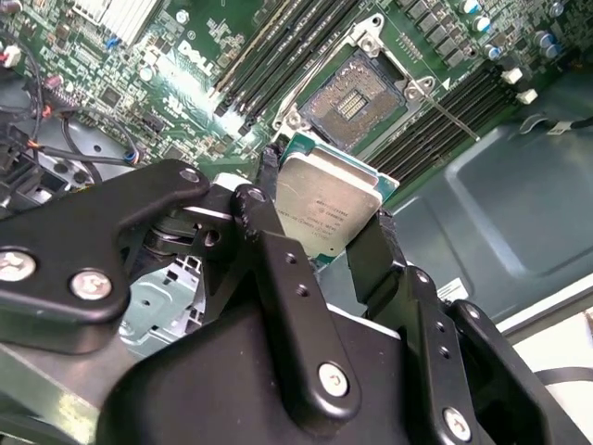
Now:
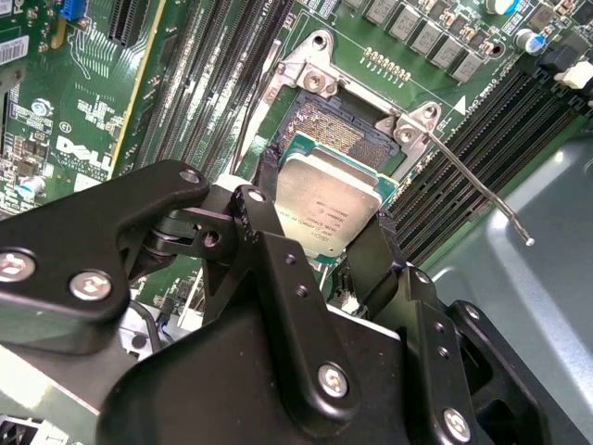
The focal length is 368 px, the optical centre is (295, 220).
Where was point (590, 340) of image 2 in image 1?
[496, 220]
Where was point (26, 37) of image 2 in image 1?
out of view
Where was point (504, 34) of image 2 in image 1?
[478, 45]
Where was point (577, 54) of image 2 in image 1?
[514, 62]
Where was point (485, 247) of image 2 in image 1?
[442, 183]
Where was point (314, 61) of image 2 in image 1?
[370, 32]
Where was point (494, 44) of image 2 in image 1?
[472, 49]
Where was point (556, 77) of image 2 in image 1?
[501, 74]
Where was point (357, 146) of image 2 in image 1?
[380, 94]
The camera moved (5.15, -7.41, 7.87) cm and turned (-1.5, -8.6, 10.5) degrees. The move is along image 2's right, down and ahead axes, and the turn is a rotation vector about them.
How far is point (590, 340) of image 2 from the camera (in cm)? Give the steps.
Match in image 1: (496, 220)
Lens distortion: small
Corrected for the turn = (496, 220) rotated by (1.5, 8.6, -10.5) degrees = (570, 164)
Disparity in y = 164 - 340 = -176 px
Pixels from centre = 164 - 220 = -56 px
Depth = (focal length * move down - pixels from centre * move ahead) / disparity = (368 * (-7.41) - (-56) * 7.87) / (-176) = (-2726.88 - (-440.72)) / (-176) = -2286.16 / (-176) = 13.0 cm
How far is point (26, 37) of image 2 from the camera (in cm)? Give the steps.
Match in image 1: out of view, so can't triangulate
Depth ~ 11.7 cm
